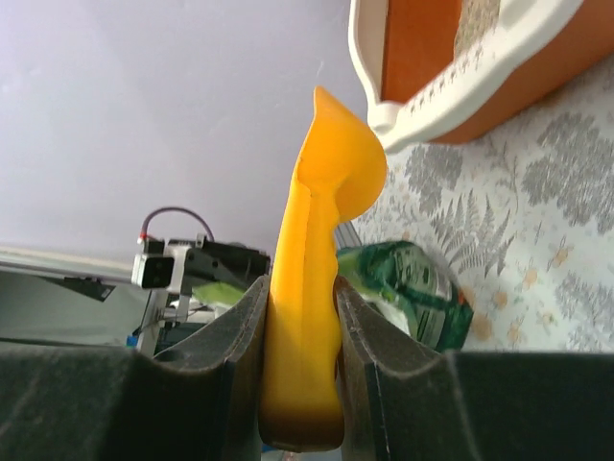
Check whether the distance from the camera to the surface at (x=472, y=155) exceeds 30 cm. yes
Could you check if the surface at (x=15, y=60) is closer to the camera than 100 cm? yes
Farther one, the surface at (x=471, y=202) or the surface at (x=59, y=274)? the surface at (x=59, y=274)
